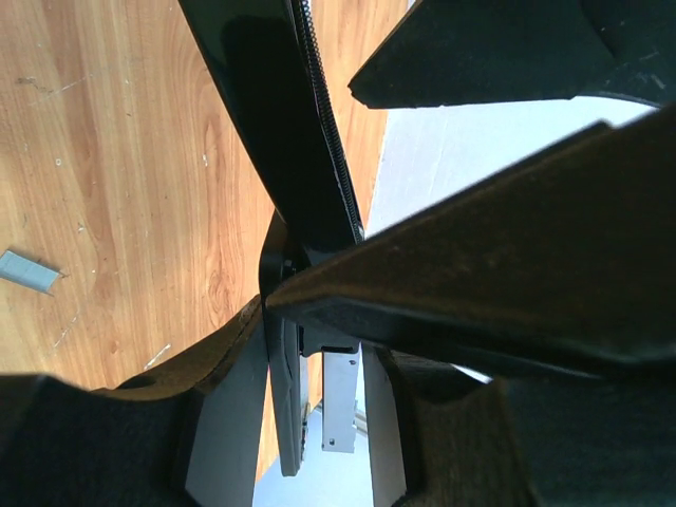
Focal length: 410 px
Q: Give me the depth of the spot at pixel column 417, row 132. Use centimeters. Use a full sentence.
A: Along the camera's viewing axis, the spot at pixel column 417, row 132 is 56.8 centimeters out.
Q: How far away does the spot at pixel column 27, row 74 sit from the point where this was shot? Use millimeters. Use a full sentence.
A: Looking through the camera, the spot at pixel column 27, row 74 is about 180 millimeters away.
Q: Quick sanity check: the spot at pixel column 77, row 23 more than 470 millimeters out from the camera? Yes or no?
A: no
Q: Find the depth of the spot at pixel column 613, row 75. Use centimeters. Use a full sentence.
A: In this image, the depth of the spot at pixel column 613, row 75 is roughly 11.6 centimeters.
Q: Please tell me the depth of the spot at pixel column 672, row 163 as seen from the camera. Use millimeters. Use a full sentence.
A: The z-distance from the camera to the spot at pixel column 672, row 163 is 33 millimeters.
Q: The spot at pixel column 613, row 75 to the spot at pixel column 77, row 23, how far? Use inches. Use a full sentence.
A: The actual distance between the spot at pixel column 613, row 75 and the spot at pixel column 77, row 23 is close to 8.7 inches.
